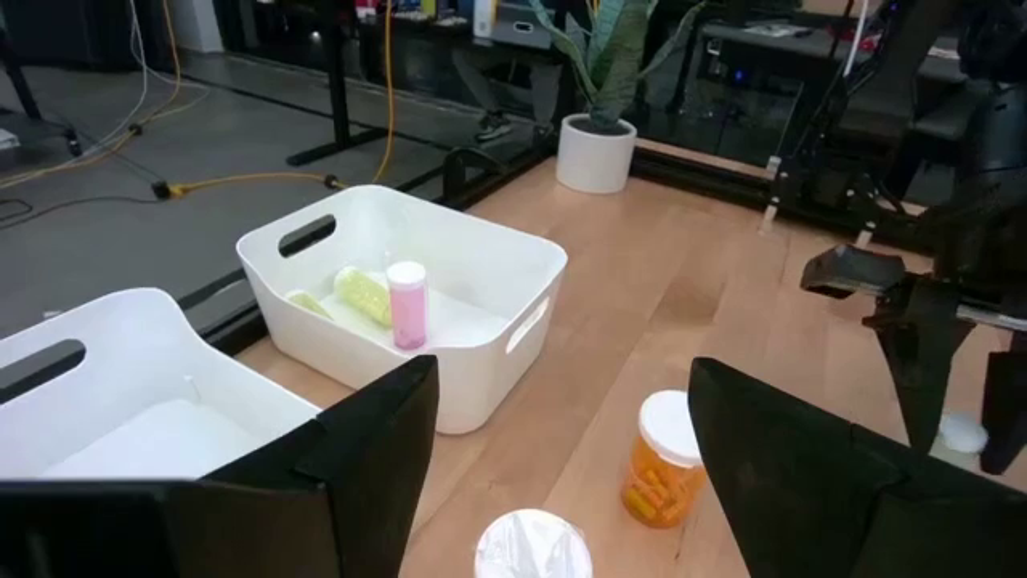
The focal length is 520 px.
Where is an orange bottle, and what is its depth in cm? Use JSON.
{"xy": [665, 482], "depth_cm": 26.0}
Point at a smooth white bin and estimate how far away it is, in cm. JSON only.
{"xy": [493, 265], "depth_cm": 40.2}
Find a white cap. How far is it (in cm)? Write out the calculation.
Position in the image: (665, 418)
Edge pixels: (659, 391), (674, 464)
Apparent size = √((674 - 659)² + (464 - 391)²) = 75 px
Real size ≈ 3.8 cm
Depth = focal length · real size / apparent size = 520 · 3.8 / 75 = 26.3 cm
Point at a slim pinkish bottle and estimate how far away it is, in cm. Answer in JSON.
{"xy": [408, 275], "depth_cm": 34.6}
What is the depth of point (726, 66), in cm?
107.1
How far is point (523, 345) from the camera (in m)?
0.34
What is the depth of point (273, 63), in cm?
404.9
